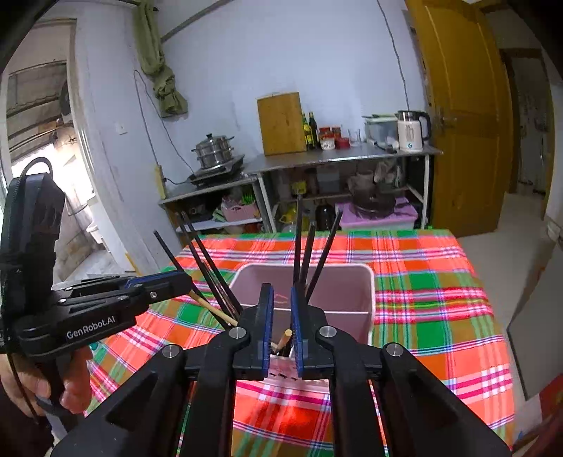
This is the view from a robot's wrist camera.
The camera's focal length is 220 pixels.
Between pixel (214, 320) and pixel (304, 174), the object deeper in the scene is pixel (304, 174).
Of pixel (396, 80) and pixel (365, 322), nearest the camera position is pixel (365, 322).
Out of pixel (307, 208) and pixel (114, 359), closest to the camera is pixel (114, 359).
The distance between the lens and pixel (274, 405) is two hundred sixteen millimetres.
